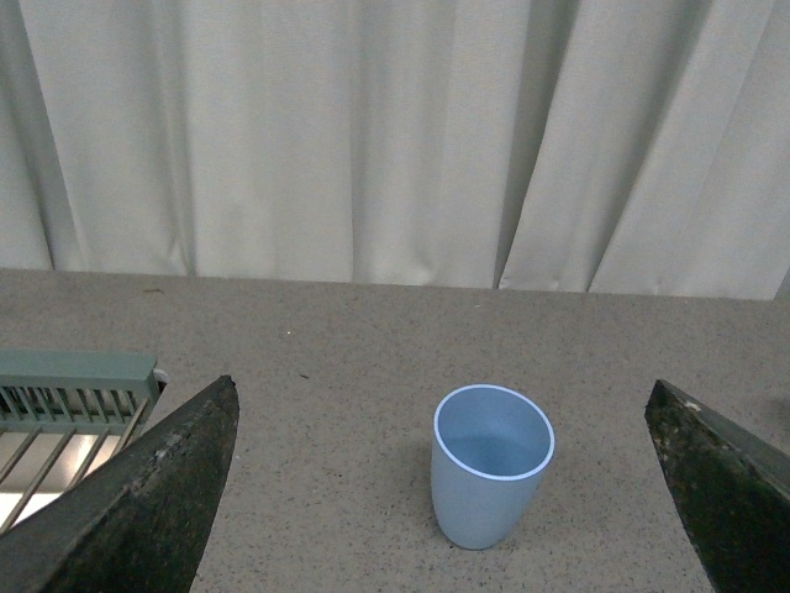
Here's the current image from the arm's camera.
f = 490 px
What's the z-distance of the cup from the camera?
Close to 37.6 centimetres.
Width of the cup please.
I'd put it at 7.1 centimetres.
Compute the real length of the cup.
That's around 11.3 centimetres.
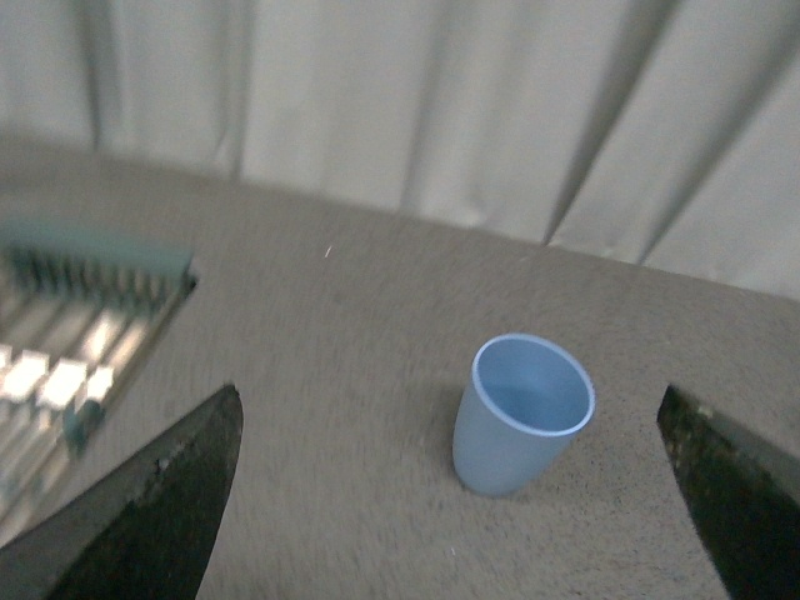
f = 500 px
What's the z-distance of the blue cup from the camera?
Close to 36.3 centimetres.
Width of the blue cup please.
I'd put it at 7.0 centimetres.
Compute the real length of the blue cup.
That's around 11.5 centimetres.
